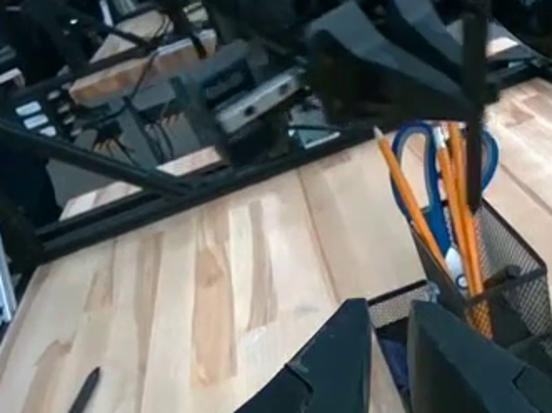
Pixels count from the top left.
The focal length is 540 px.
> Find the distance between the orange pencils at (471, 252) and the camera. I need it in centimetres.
around 33.2 cm
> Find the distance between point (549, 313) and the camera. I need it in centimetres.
around 30.0 cm
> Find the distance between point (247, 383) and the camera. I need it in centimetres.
around 44.0 cm
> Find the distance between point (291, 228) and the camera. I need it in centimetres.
around 60.9 cm
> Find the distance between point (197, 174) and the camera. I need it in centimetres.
around 78.9 cm
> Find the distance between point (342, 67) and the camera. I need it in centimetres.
around 25.1 cm
